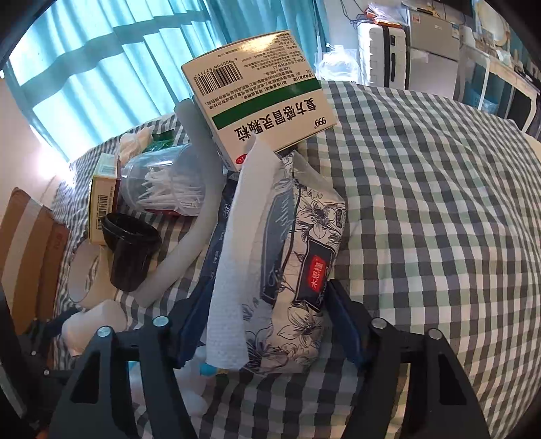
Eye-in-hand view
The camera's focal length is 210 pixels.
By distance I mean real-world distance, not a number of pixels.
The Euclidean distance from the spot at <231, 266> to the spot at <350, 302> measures 6 cm.
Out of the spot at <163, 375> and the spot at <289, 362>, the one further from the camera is the spot at <289, 362>.
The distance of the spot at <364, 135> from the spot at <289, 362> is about 19 cm.
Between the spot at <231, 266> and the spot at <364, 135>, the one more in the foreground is the spot at <231, 266>.
